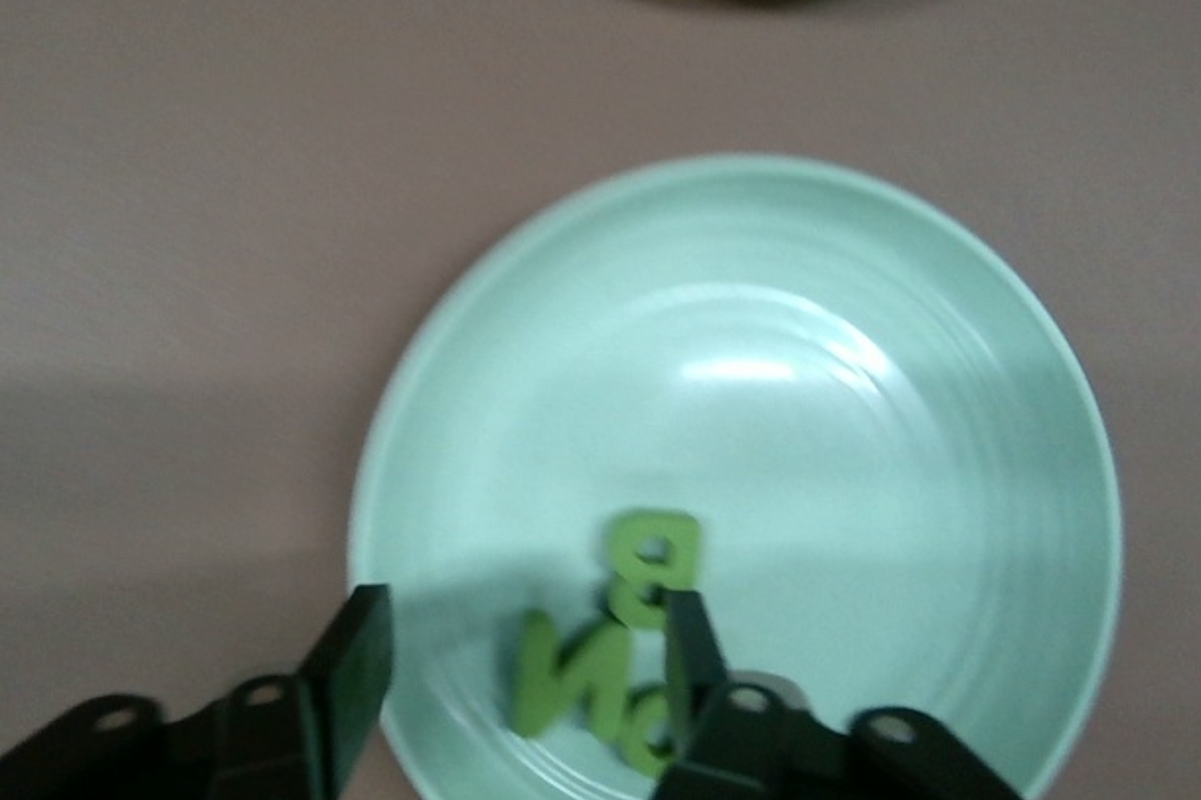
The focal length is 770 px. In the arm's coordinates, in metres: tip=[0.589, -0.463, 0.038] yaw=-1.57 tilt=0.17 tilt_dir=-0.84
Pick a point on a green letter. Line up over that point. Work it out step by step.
Green letter: at (554, 680)
Where the gripper would land: (519, 603)
Gap right in the picture ≈ 0.008 m
Gap up in the picture ≈ -0.019 m
Picture right, in the arm's axes = (cos(yaw), sin(yaw)) = (cos(-1.57), sin(-1.57)) = (0.001, -1.000)
Picture up, in the arm's axes = (-sin(yaw), cos(yaw)) = (1.000, 0.001)
Move = gap right × picture right + gap up × picture up = 0.008 × (0.001, -1.000) + (-0.019) × (1.000, 0.001) = (-0.019, -0.008) m
Target = tip + move = (0.589, -0.463) + (-0.019, -0.008) = (0.570, -0.471) m
Length of the move = √((-0.019)² + (-0.008)²) = 0.021 m
Lined up to begin with (within 0.02 m)? 0.021 ≥ 0.02, so no
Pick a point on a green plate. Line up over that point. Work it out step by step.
Green plate: at (755, 344)
Where the gripper would land: (519, 603)
Gap right in the picture ≈ 0.064 m
Gap up in the picture ≈ 0.065 m
Picture right, in the arm's axes = (cos(yaw), sin(yaw)) = (cos(-1.57), sin(-1.57)) = (0.001, -1.000)
Picture up, in the arm's axes = (-sin(yaw), cos(yaw)) = (1.000, 0.001)
Move = gap right × picture right + gap up × picture up = 0.064 × (0.001, -1.000) + 0.065 × (1.000, 0.001) = (0.065, -0.064) m
Target = tip + move = (0.589, -0.463) + (0.065, -0.064) = (0.654, -0.527) m
Length of the move = √(0.065² + (-0.064)²) = 0.091 m
Lined up to begin with (within 0.02 m)? 0.091 ≥ 0.02, so no
